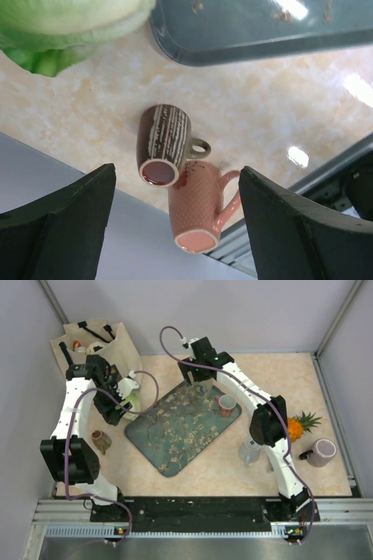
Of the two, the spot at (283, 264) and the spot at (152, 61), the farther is the spot at (152, 61).
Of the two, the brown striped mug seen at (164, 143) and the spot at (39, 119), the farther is the spot at (39, 119).
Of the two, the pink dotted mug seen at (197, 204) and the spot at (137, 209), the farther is the spot at (137, 209).
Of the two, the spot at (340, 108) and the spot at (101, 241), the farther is the spot at (340, 108).
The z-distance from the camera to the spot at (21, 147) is 362 mm.
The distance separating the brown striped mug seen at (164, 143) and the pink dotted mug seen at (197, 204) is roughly 100 mm.
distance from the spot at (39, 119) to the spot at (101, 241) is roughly 265 mm
